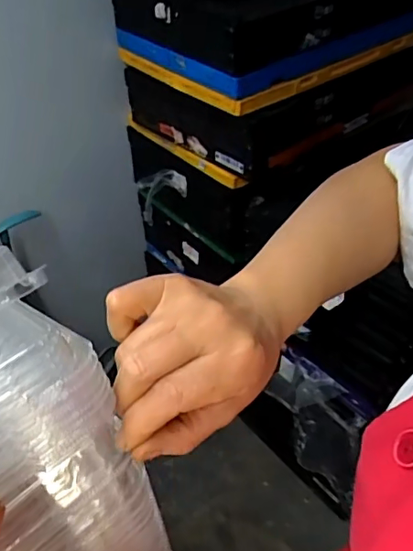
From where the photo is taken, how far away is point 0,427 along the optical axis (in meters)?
0.223

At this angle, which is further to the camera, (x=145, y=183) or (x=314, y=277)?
(x=145, y=183)

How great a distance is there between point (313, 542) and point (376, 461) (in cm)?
100.6

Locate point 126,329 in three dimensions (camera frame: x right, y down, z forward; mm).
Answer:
(-41, 27, 262)

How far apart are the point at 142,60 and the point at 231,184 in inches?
10.89

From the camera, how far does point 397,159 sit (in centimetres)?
38.4

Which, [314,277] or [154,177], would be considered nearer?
[314,277]

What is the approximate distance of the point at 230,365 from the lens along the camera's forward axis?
24.1cm

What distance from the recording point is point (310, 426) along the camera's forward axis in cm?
108.8

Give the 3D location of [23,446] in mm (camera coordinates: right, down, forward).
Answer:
(-83, 77, 226)

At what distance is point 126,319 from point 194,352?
0.042 meters

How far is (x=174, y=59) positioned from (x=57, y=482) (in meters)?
0.812

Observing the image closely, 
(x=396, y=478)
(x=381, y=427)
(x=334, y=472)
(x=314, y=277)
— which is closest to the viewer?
(x=396, y=478)

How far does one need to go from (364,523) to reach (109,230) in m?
1.070

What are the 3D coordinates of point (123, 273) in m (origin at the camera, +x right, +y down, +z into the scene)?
(-0.215, -0.005, 1.323)

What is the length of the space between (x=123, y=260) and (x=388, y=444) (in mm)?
1090

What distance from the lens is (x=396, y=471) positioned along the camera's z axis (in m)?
0.262

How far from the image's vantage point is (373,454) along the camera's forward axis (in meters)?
0.284

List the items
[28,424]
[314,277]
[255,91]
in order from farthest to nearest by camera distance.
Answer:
1. [255,91]
2. [314,277]
3. [28,424]

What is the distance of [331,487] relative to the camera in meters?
1.121

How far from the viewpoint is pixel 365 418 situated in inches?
38.85

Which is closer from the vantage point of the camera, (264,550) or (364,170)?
(364,170)

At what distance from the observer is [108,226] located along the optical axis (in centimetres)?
125.8
